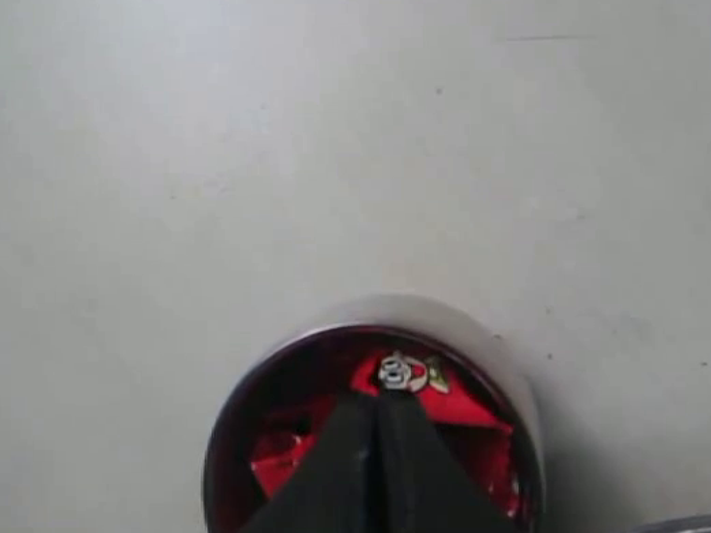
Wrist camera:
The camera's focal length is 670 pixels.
(1) Give me the range from the camera to the surface at (7,446). Give it in centimeters. Roughly is fine. Answer in JSON.
Solution: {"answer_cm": 23}
(2) Tell me the distance from the viewpoint to the surface at (446,17). Give it in centimeters. Roughly is fine. Answer in JSON.
Solution: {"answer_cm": 21}
(3) Could you estimate how far the surface at (576,393) is from the camera in centimeters? Roughly is fine. Answer in JSON.
Solution: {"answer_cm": 20}
(4) What's the straight distance from the surface at (7,446) over to the surface at (583,77) in centimeters? Roughly is fine. Answer in JSON.
Solution: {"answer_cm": 22}
(5) How far does the surface at (212,42) sit from the surface at (576,393) in centimeters? Roughly is fine. Answer in JSON.
Solution: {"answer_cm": 16}
(6) camera to the surface at (212,42) distance pls
Give it in centimeters. Roughly is fine. Answer in JSON.
Solution: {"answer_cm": 23}
(7) For this image, determine the depth of the surface at (44,322). Give it in centimeters. Roughly is fine. Answer in JSON.
Solution: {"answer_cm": 23}
(8) Taking depth into account, what's the distance between the surface at (44,322) and the surface at (446,17) in centimeters? Roughly is fine. Answer in JSON.
Solution: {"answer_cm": 17}
